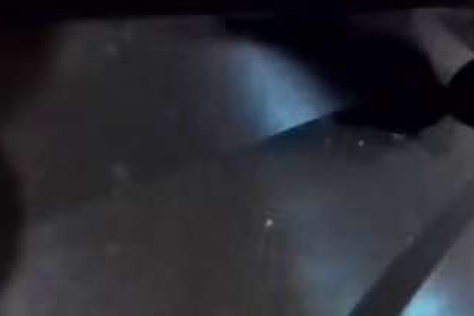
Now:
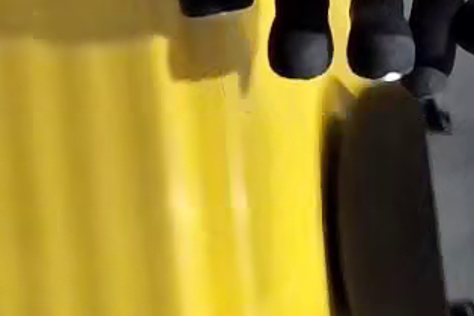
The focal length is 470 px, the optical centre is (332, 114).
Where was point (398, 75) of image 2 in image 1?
moved
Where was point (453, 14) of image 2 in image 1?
moved
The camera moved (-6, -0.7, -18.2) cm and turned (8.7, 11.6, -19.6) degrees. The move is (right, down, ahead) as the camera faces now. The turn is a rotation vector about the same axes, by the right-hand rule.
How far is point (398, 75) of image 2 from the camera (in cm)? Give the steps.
Same point in image 1: it moved, so can't triangulate
Depth ≈ 10.9 cm
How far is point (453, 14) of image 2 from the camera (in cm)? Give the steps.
Same point in image 1: it moved, so can't triangulate
Depth ≈ 11.9 cm
